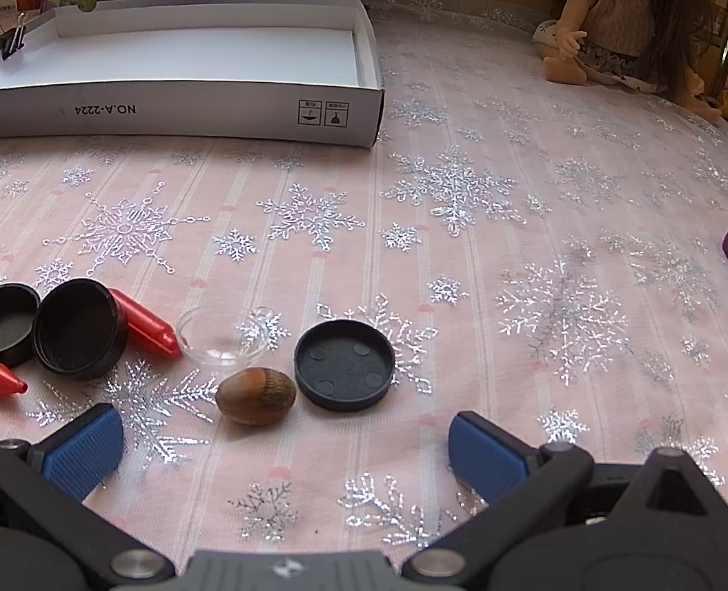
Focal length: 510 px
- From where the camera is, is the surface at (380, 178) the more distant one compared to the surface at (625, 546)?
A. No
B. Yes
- B. Yes
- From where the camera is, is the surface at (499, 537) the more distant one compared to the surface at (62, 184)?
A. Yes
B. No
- B. No
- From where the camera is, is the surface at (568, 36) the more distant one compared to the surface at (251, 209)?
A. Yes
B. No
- A. Yes
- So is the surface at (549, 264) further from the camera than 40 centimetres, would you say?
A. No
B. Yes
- A. No
